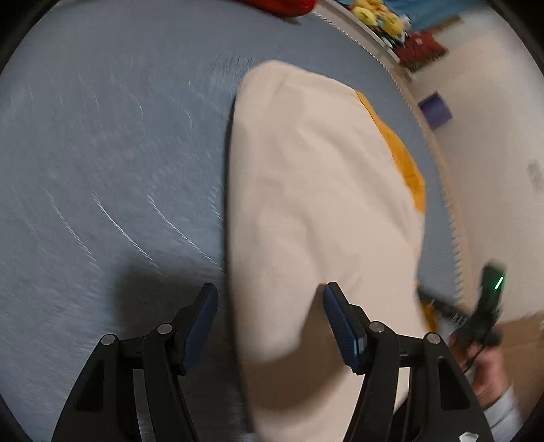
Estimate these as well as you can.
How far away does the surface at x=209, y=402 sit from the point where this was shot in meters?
Approx. 0.101 metres
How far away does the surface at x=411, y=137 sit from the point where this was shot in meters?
Approx. 0.569 metres
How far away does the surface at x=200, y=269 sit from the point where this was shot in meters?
Approx. 0.131 metres
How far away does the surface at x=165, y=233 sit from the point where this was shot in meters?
Approx. 0.123 metres
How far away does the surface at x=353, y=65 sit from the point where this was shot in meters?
Approx. 0.475 metres
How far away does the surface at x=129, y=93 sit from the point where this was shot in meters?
Approx. 0.118 metres
